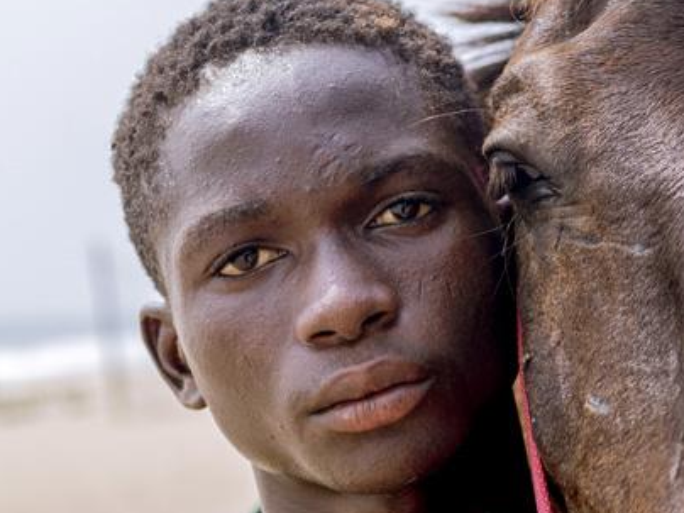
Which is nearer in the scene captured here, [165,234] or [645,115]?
[645,115]

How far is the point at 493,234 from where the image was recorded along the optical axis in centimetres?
162

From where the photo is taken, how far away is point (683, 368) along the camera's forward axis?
1246 millimetres

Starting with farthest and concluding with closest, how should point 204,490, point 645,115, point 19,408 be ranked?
point 19,408 > point 204,490 > point 645,115

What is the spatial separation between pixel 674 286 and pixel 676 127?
18 centimetres

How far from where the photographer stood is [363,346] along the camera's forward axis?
147cm

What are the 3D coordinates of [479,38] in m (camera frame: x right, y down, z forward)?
(0.23, -0.37, 2.10)

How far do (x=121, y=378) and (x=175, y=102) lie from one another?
109 feet

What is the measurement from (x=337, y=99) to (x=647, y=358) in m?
0.55

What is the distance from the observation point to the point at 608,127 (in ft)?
4.61

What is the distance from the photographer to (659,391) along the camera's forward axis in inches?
49.8

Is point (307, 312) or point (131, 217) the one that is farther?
point (131, 217)

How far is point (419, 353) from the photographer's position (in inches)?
58.3

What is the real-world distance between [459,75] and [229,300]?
49cm

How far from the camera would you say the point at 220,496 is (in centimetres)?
1429

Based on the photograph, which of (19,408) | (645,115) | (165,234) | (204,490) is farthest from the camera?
(19,408)

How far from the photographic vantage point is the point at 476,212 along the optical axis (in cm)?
162

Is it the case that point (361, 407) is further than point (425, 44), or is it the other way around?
point (425, 44)

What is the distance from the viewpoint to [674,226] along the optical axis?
1.30 meters

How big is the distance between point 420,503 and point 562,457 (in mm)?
303

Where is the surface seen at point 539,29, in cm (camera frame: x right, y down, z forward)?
(27, -31, 166)

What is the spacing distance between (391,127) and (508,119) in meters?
0.17

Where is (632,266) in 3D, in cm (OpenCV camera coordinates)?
(32, 1, 134)
